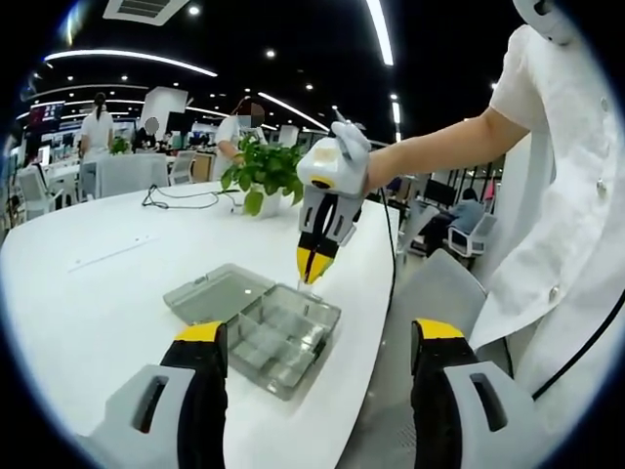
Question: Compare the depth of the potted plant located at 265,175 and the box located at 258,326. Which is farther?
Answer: The potted plant is the more distant one.

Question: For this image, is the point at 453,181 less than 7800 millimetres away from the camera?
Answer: yes

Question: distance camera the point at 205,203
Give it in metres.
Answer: Depth: 0.773 metres.

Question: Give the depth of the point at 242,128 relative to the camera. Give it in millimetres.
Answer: Its depth is about 1405 millimetres.

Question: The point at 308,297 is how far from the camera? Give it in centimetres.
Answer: The depth is 31.7 centimetres.

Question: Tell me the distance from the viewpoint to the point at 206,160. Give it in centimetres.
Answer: That's 413.0 centimetres.

